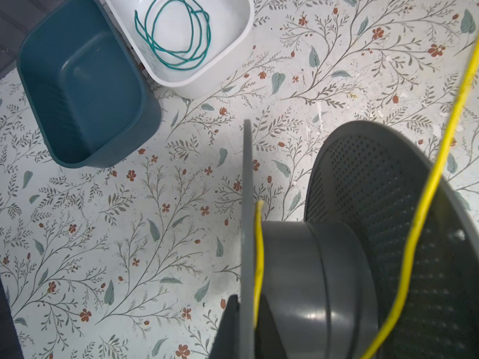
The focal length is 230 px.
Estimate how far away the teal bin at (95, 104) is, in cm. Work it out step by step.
Physical span ≈ 25.0 cm
Edge pixels: (42, 21), (122, 158)
Apparent span = √((122 - 42)² + (158 - 21)²) = 159 px
Depth = focal length × physical span / apparent span = 230 × 25.0 / 159 = 36.2 cm
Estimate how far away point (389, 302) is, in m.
0.103
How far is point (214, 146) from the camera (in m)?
0.348
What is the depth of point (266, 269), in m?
0.123
